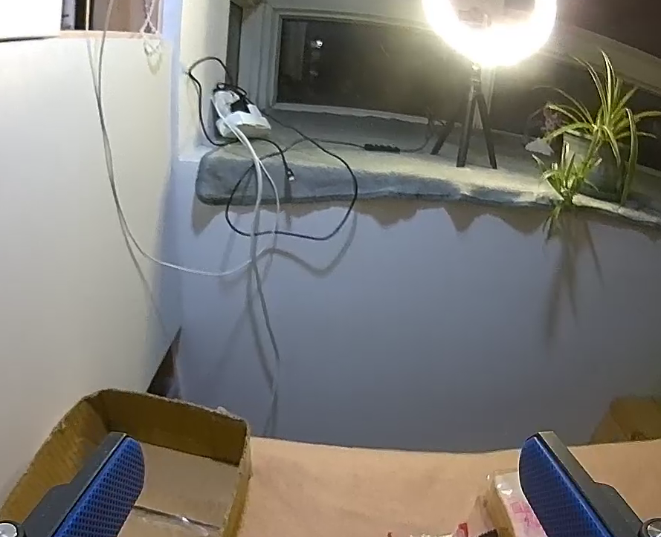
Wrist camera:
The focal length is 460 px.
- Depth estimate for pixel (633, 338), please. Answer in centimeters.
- 76.6 cm
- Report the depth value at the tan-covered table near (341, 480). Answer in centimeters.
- 39.2 cm
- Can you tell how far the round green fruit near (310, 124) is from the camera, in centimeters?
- Round green fruit not found
